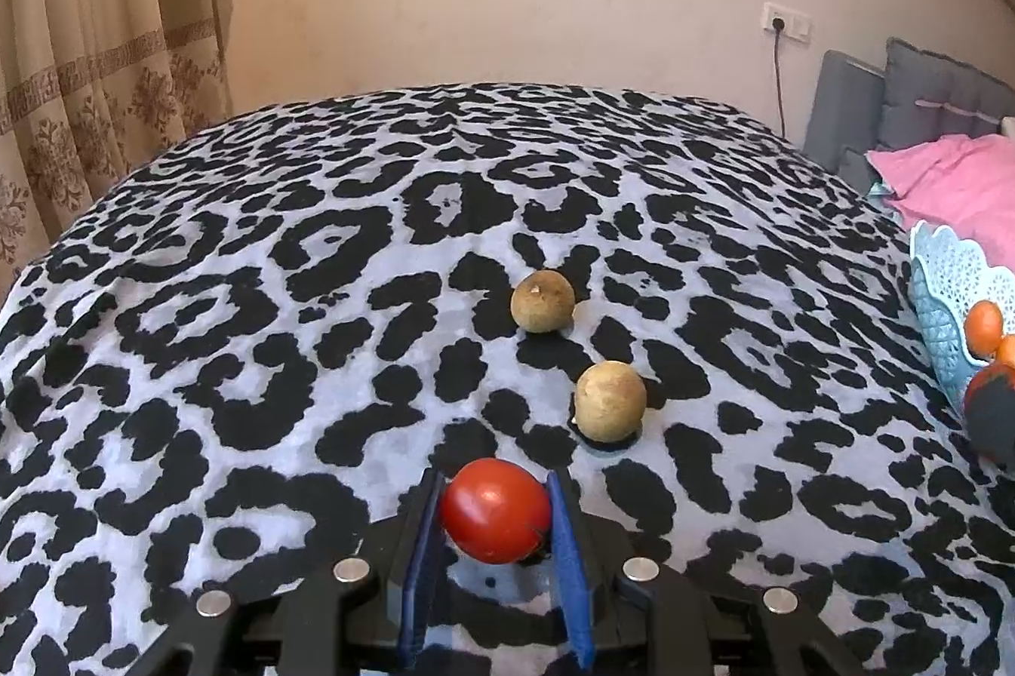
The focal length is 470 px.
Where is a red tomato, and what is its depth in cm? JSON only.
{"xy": [493, 506], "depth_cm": 10.8}
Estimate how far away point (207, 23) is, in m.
0.757
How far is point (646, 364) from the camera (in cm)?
18.9
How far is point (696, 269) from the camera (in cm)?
23.3
